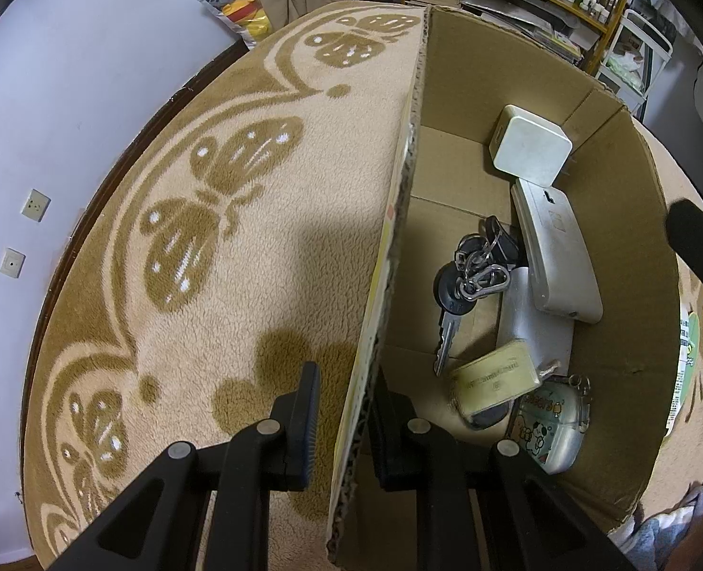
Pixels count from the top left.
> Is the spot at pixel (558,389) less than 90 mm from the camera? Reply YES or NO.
NO
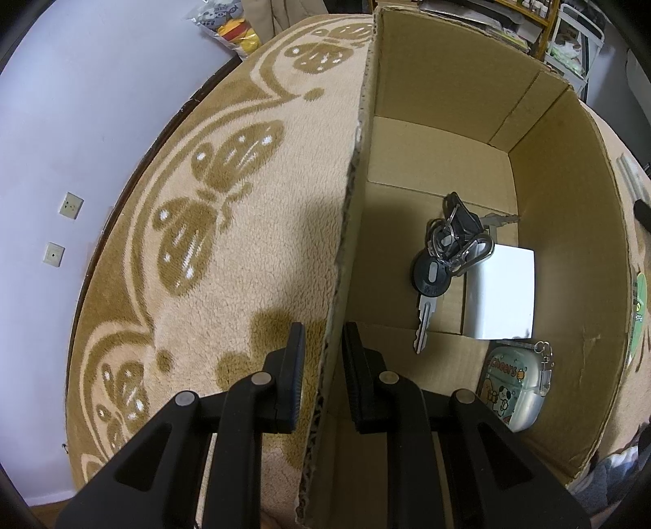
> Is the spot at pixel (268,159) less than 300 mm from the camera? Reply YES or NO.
YES
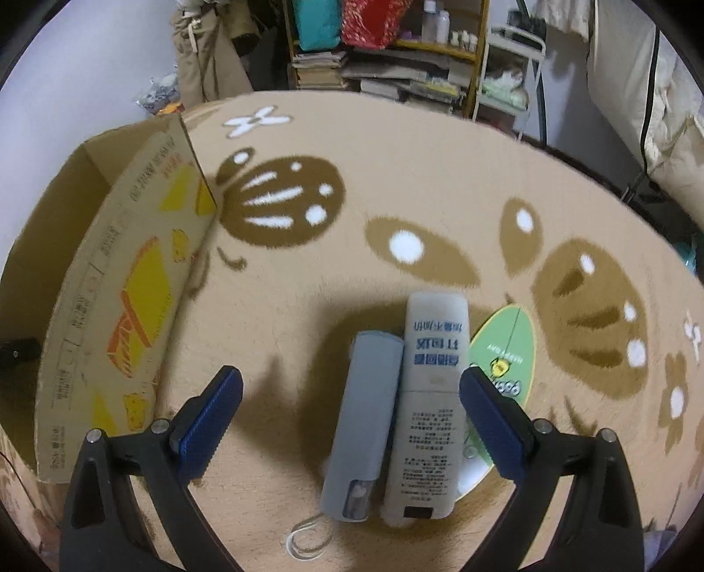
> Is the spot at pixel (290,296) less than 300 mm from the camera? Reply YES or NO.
YES
